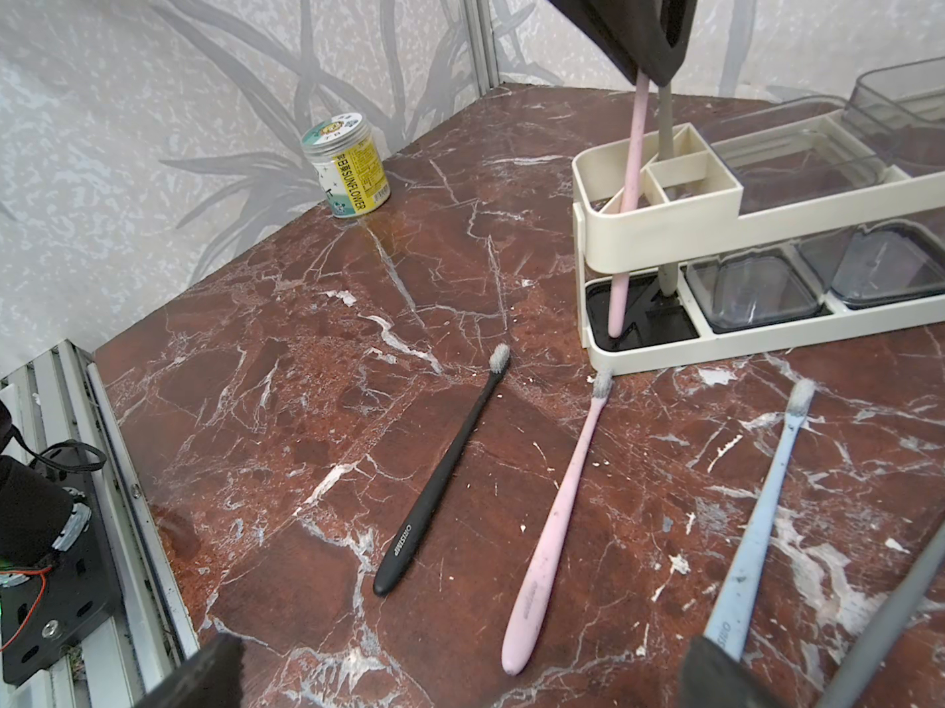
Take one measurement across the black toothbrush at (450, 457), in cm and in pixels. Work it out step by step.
True size: about 18.2 cm
Edge pixels: (377, 594), (509, 350)
Size in pixels = sqrt((509 - 377)^2 + (594 - 350)^2) = 277 px
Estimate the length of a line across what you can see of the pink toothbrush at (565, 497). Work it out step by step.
True size: about 17.9 cm
Edge pixels: (509, 673), (606, 372)
Size in pixels = sqrt((606 - 509)^2 + (673 - 372)^2) = 316 px
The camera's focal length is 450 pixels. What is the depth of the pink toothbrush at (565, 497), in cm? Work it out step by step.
Distance = focal length * true size / size in pixels = 450 * 17.9 / 316 = 25.5 cm
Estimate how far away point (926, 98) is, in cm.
25.5
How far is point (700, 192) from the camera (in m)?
0.26
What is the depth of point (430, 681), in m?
0.23
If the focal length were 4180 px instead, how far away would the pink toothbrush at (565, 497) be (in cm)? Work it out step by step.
Distance = focal length * true size / size in pixels = 4180 * 17.9 / 316 = 236.8 cm
